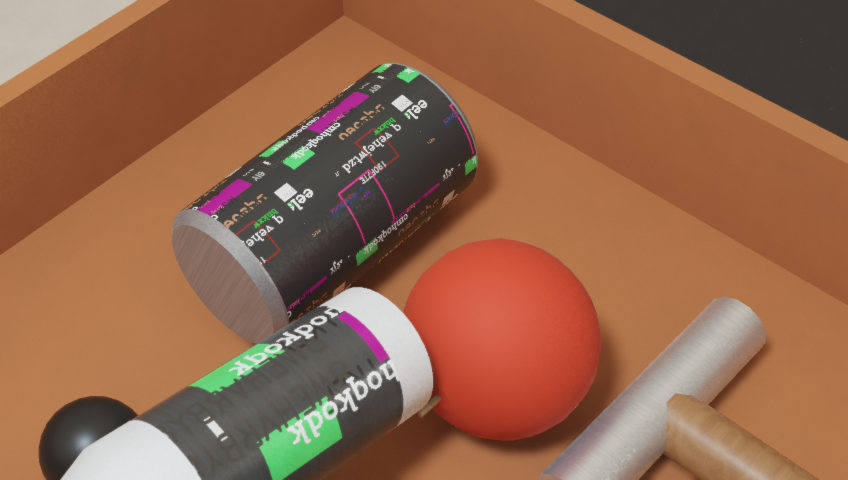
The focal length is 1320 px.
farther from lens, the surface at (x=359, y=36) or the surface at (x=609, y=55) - The surface at (x=359, y=36)
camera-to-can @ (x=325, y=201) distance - 51cm
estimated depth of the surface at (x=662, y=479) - 50cm
